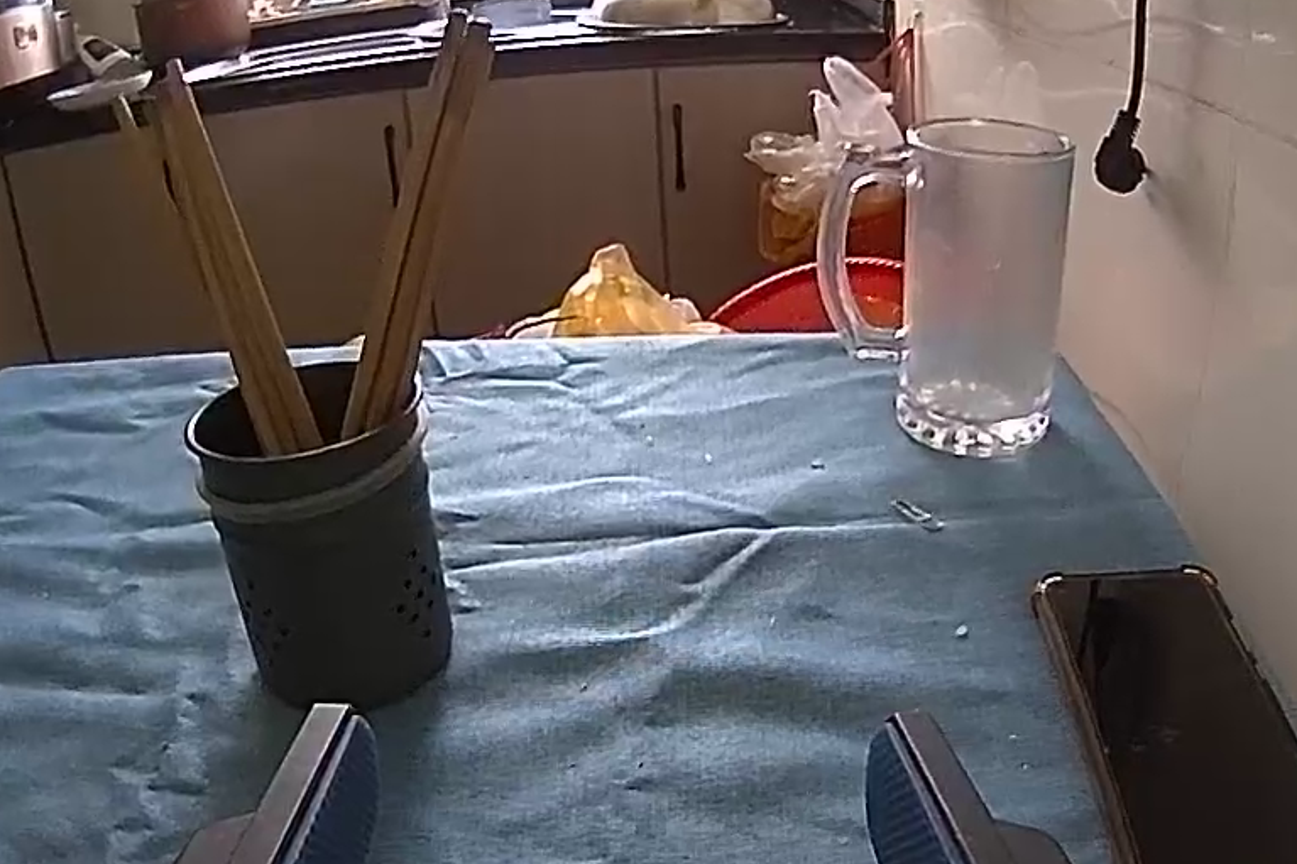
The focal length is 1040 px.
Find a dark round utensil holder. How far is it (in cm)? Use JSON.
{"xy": [330, 536], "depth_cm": 32.0}
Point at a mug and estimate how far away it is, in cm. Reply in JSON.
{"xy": [988, 185], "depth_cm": 43.4}
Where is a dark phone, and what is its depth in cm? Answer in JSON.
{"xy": [1204, 771], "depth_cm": 28.7}
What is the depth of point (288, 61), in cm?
158.1
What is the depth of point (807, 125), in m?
1.449
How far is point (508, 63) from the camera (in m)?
1.422
